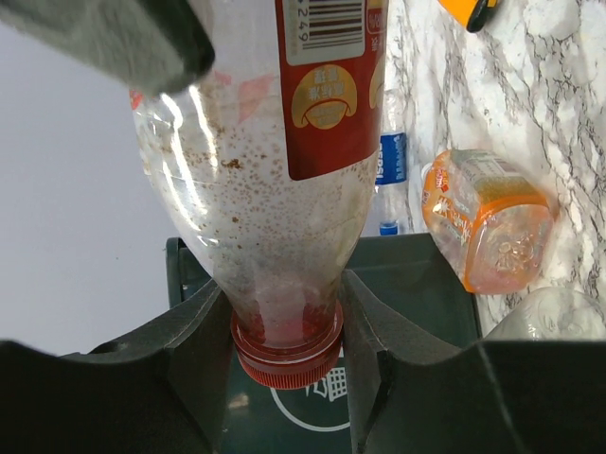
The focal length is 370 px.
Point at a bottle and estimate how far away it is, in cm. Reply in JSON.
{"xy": [489, 221], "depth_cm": 30.6}
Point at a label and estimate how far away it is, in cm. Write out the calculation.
Pixel: (392, 151)
Edge pixels: (391, 134), (391, 183)
Size in pixels = 183 - 134 = 49 px
Physical size ≈ 7.5 cm
Depth = focal length × physical size / size in pixels = 370 × 7.5 / 49 = 56.6 cm
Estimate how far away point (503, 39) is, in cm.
35.0
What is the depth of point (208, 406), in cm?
10.2
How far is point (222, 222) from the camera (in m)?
0.081
